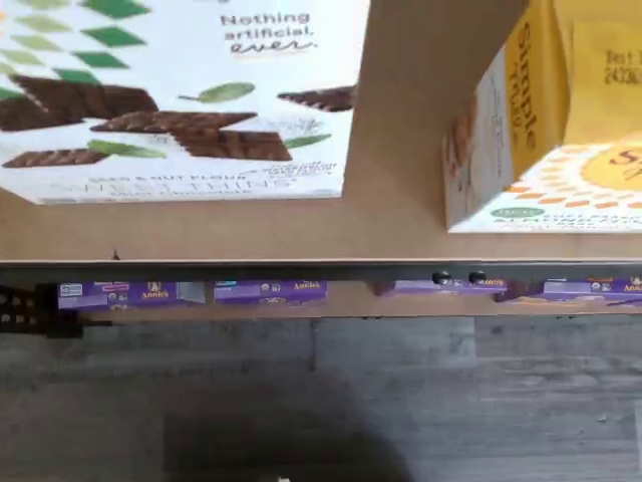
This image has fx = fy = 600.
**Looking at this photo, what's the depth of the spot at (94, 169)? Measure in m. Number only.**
0.22

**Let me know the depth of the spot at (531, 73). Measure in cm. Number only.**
17

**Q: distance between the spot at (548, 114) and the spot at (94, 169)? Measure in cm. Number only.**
16

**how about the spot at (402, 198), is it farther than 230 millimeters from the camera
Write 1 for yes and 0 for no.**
1

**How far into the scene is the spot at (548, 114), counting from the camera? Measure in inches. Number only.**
6

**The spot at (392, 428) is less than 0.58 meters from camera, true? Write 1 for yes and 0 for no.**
0

